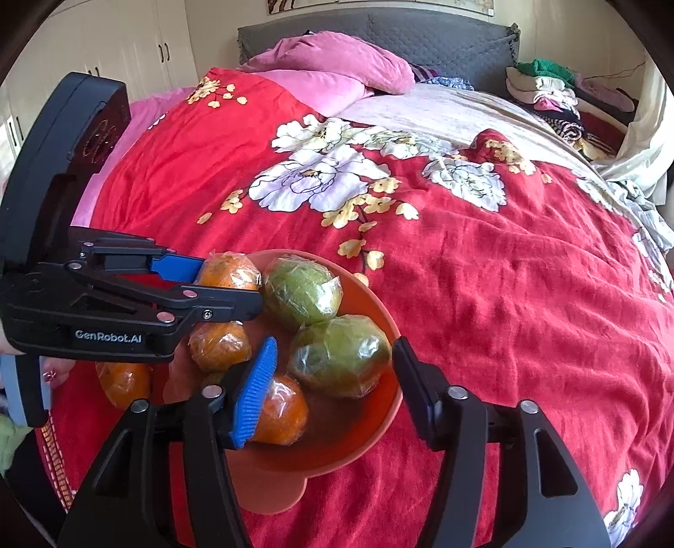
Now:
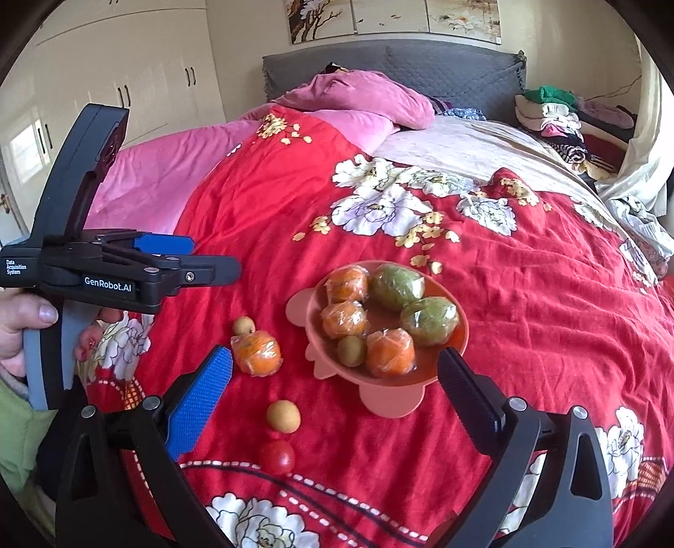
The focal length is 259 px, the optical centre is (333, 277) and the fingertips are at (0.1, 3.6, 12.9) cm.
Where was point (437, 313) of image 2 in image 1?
[343, 350]
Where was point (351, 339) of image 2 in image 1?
[216, 377]
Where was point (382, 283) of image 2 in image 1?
[270, 292]
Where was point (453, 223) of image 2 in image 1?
[413, 192]
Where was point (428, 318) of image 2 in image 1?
[323, 360]
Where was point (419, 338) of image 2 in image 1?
[313, 388]
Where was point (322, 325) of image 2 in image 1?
[189, 352]
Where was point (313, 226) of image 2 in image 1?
[222, 203]
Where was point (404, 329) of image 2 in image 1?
[289, 370]
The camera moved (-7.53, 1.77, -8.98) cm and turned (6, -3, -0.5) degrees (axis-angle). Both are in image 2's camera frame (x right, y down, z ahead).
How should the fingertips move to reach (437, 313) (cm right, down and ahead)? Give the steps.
Match in image 1: (343, 350)
Lens distortion: too large to triangulate
Depth by eye: about 20.0 cm
Right of the camera: about 8.6 cm
Down from the camera: about 3.0 cm
Offset = (right, down, depth) - fingertips = (8.6, 3.0, 20.0) - (0.1, 3.6, 12.9) = (8.5, -0.6, 7.1) cm
Between the fingers? no
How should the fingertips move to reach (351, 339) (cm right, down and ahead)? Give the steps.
Match in image 1: (216, 377)
Lens distortion: too large to triangulate
Depth by eye: about 21.3 cm
Right of the camera = (x - centre x) * depth / focal length = (351 - 333) * 21.3 / 259 = 1.5 cm
Down from the camera = (y - centre y) * depth / focal length = (339 - 277) * 21.3 / 259 = 5.1 cm
Offset = (right, down, depth) - fingertips = (1.5, 5.1, 21.3) - (0.1, 3.6, 12.9) = (1.4, 1.5, 8.4) cm
Between the fingers? no
